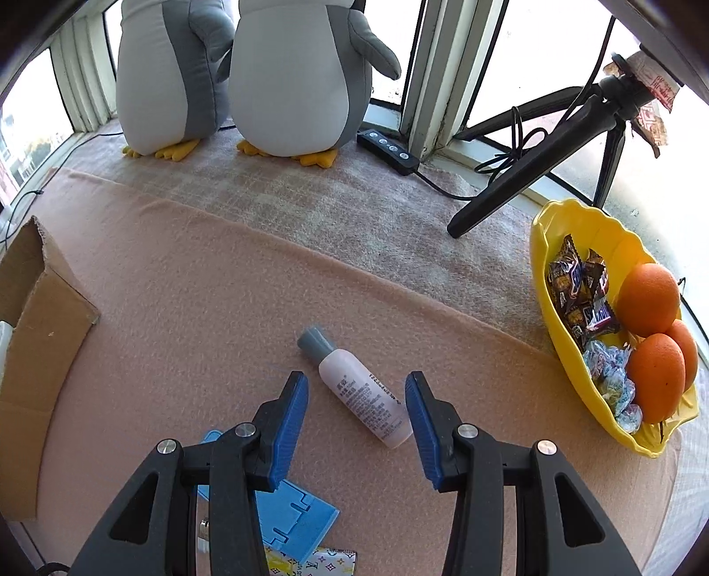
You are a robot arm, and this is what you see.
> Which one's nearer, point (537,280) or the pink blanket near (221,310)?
point (537,280)
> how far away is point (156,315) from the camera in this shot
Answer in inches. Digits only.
5.7
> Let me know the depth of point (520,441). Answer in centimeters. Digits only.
13.1
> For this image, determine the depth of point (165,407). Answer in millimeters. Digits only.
122
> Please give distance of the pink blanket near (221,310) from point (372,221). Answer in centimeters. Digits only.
12.1
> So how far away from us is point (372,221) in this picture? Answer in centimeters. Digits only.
19.3
